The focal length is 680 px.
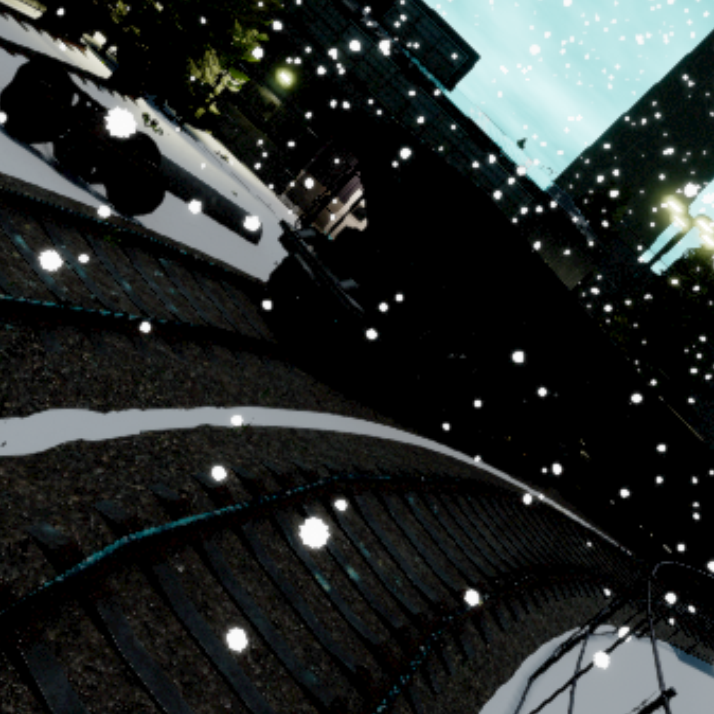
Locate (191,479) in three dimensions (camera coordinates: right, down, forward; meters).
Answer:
(-1.62, 1.18, 6.62)

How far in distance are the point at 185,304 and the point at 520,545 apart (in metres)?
8.34

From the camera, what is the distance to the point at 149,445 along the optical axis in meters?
6.67

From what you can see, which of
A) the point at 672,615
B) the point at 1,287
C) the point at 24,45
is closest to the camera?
the point at 1,287

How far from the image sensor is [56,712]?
149 inches

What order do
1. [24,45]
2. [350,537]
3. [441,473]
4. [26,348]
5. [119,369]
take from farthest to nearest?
[24,45]
[441,473]
[350,537]
[119,369]
[26,348]

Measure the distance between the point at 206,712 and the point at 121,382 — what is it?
3.59 m

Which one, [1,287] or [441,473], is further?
[441,473]

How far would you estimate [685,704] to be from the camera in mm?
15231

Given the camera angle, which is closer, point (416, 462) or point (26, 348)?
point (26, 348)

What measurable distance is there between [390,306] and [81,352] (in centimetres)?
669

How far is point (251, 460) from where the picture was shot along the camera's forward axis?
7921mm

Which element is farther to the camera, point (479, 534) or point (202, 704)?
point (479, 534)

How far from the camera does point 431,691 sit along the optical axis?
7096 millimetres

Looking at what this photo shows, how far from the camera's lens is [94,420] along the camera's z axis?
6.35 metres

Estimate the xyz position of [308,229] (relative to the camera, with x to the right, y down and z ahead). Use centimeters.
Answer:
(-98, -251, 1307)

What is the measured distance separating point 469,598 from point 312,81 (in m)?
25.7

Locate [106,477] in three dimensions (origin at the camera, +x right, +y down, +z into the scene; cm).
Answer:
(-213, 101, 573)

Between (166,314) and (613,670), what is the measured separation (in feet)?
33.0

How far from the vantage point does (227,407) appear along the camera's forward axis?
8.79 metres

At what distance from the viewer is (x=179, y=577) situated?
5.45m

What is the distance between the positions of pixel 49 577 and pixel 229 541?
6.85 ft

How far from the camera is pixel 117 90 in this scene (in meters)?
19.1
